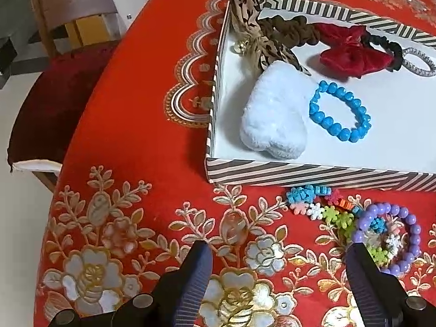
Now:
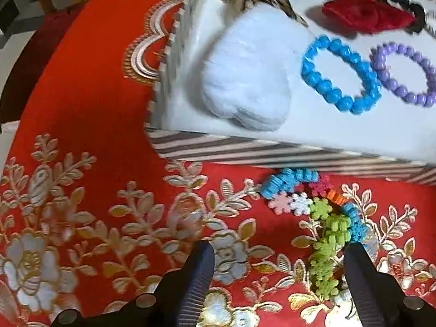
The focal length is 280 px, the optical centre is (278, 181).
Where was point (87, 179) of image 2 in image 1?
[144, 202]
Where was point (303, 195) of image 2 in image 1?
[317, 204]
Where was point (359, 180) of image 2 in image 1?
[360, 192]
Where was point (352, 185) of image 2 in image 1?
[355, 196]
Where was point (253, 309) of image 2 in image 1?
[291, 294]
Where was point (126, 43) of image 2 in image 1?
[164, 91]
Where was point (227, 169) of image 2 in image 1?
[261, 189]
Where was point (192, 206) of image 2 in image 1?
[238, 218]
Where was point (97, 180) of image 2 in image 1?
[154, 202]
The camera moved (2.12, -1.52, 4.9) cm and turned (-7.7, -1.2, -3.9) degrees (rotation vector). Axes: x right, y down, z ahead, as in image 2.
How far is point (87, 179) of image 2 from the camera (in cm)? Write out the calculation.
Match in image 1: (144, 202)
Lens distortion: too large to triangulate
Estimated depth ≈ 13.6 cm
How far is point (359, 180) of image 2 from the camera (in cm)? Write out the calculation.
Match in image 1: (360, 192)
Lens distortion: small
With the camera's turn undone = (360, 192) rotated by (7.7, 1.2, 3.9) degrees = (367, 160)
Shift in y = 160 - 180 = -20 px
Pixels from centre = 160 - 181 = -21 px
Depth = (focal length · move down - pixels from centre · move ahead) / shift = (280 · (-1.52) - (-21) · 4.9) / (-20) = (-425.6 - (-102.9)) / (-20) = -322.7 / (-20) = 16.1 cm
